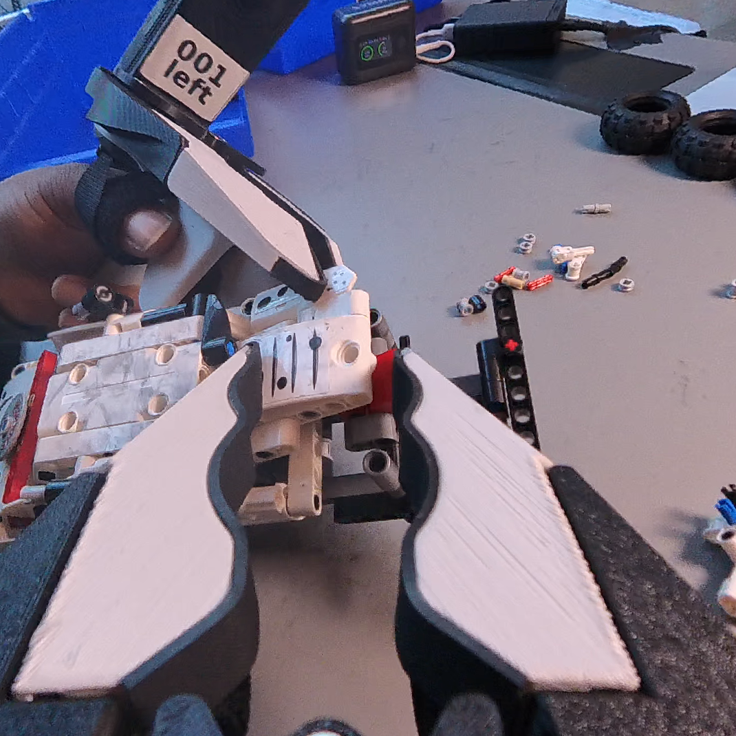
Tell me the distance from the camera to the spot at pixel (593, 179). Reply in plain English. The picture puts the spot at pixel (593, 179) at a depth of 16.0 in.
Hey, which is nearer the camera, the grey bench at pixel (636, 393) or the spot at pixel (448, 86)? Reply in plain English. Of the grey bench at pixel (636, 393) and the spot at pixel (448, 86), the shallower in depth is the grey bench at pixel (636, 393).
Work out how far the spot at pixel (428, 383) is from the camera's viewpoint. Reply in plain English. Relative to the camera, the spot at pixel (428, 383) sits at a depth of 4.7 in.
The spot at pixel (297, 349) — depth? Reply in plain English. The scene depth at the spot at pixel (297, 349) is 6.0 in.
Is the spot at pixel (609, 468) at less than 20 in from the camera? Yes
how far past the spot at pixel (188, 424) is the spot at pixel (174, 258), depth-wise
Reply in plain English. From the viewpoint, the spot at pixel (174, 258) is farther than the spot at pixel (188, 424) by approximately 3.5 in.
